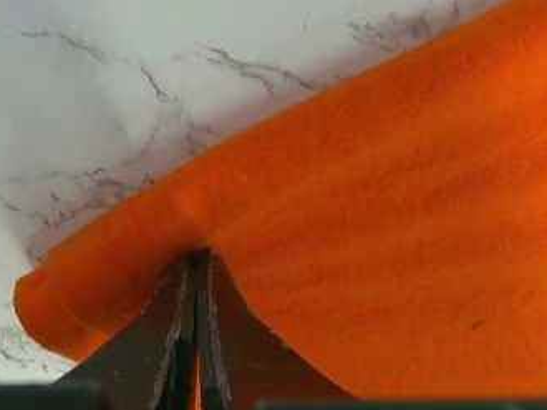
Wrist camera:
Q1. how far is the cloth near <486, 218> off the gripper centerline, left or right? (Unit: mm) Digits only. Use signs: + is right.
A1. 66

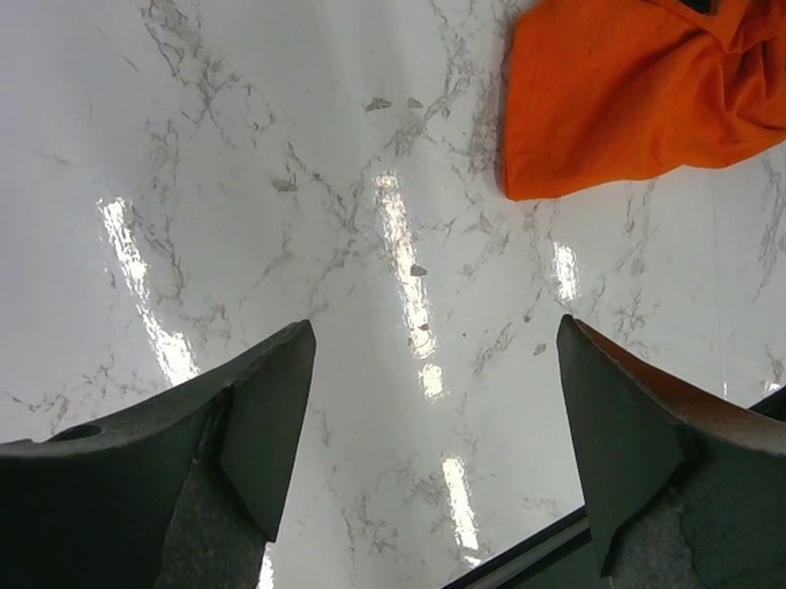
Q2. how far is the cloth near <634, 86> off the gripper centerline, left or right? (Unit: mm) Digits only. Positive means right.
A2. 117

